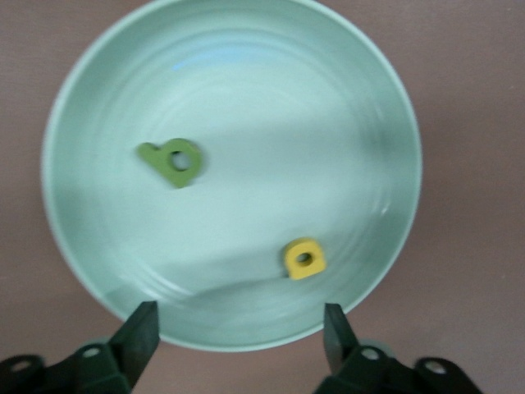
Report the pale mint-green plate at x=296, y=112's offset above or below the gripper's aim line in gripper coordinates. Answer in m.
up: 0.106 metres
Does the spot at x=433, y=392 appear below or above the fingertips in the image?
below
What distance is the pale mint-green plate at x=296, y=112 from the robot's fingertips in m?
approx. 0.114 metres
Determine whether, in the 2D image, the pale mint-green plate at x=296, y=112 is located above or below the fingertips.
above
